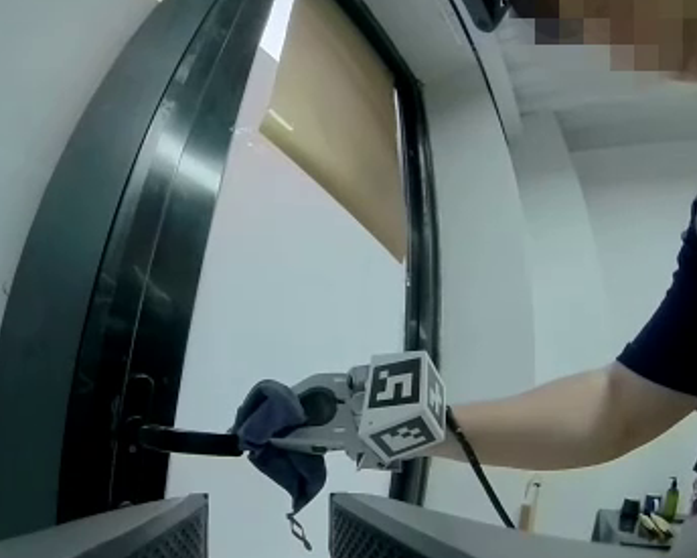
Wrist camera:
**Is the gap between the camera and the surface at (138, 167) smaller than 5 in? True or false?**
False.

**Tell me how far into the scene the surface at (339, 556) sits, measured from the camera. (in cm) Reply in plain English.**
Looking through the camera, the surface at (339, 556) is about 7.2 cm away.

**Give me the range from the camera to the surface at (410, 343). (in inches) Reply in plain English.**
The z-distance from the camera to the surface at (410, 343) is 37.5 in.

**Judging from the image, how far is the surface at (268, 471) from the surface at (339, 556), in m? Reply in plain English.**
The vector from the surface at (268, 471) to the surface at (339, 556) has a length of 0.277 m.

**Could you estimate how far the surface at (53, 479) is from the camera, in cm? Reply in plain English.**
Relative to the camera, the surface at (53, 479) sits at a depth of 12.3 cm.

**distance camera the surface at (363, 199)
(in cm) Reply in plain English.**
Along the camera's viewing axis, the surface at (363, 199) is 75.7 cm out.

